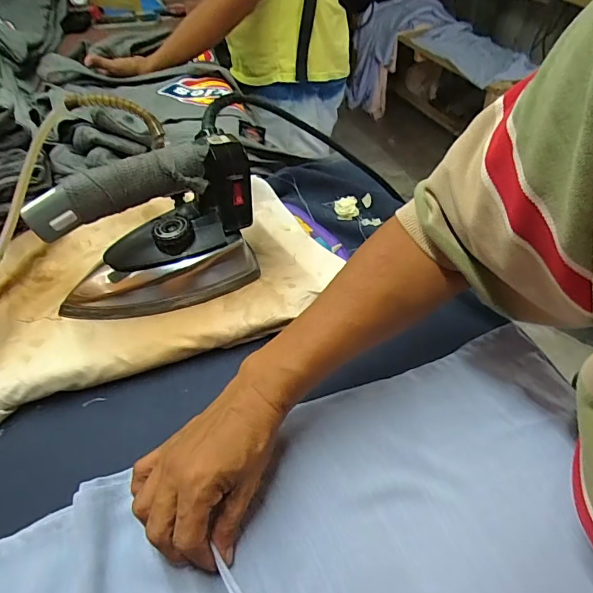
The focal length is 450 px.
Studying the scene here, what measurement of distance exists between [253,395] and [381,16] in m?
2.410

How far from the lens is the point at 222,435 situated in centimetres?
29.9

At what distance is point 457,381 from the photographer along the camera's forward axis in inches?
15.66

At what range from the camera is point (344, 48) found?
0.917m

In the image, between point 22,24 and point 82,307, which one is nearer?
point 82,307

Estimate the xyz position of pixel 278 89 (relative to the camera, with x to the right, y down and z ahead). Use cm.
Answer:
(-3.7, -42.6, 92.5)

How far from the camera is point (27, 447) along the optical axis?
1.234ft

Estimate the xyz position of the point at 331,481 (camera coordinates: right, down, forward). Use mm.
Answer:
(27, 141, 342)

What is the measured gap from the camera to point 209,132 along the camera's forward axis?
437 mm

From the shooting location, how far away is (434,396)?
0.389 metres

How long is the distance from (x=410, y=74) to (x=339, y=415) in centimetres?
239.5

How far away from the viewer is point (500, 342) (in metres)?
0.411

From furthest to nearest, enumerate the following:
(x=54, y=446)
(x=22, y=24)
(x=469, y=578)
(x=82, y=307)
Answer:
1. (x=22, y=24)
2. (x=82, y=307)
3. (x=54, y=446)
4. (x=469, y=578)

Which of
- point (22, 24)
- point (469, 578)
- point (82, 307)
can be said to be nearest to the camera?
point (469, 578)

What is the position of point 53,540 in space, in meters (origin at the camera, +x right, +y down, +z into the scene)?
(-0.174, 0.174, 0.321)

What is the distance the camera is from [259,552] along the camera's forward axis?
1.002ft

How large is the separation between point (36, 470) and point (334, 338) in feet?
0.864

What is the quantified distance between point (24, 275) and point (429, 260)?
41.8 cm

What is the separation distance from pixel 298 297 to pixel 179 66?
1.973 feet

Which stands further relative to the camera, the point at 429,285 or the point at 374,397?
the point at 374,397

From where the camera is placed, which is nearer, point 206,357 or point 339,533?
point 339,533

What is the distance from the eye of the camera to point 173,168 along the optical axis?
39.8 centimetres

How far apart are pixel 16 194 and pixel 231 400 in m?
0.371
